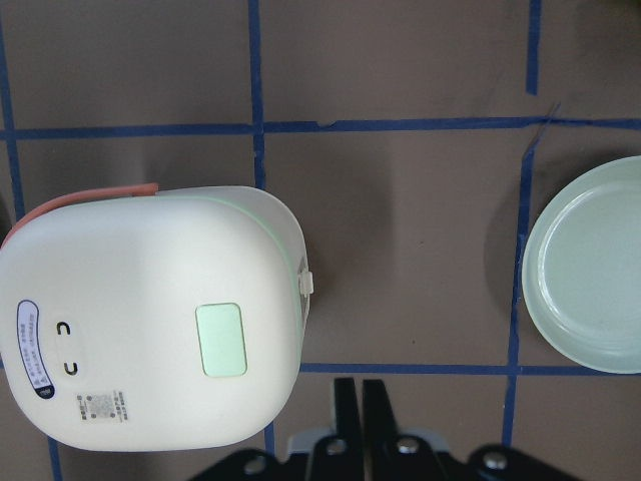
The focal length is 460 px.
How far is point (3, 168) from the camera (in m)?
0.433
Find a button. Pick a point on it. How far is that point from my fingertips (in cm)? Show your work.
Where the fingertips would meet: pixel (357, 411), depth ≈ 16.0 cm
Button: pixel (218, 321), depth ≈ 25.3 cm
Forward = object depth − fingertip depth = 25.3 − 16.0 = 9.3 cm
Right of the fingertips ≈ -7.0 cm
Down from the fingertips ≈ -1.4 cm
Straight-line distance = √(forward² + right² + down²) = √(9.3² + (-7.0)² + (-1.4)²) = 11.7 cm
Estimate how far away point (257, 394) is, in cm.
26.3
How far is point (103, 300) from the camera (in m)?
0.253
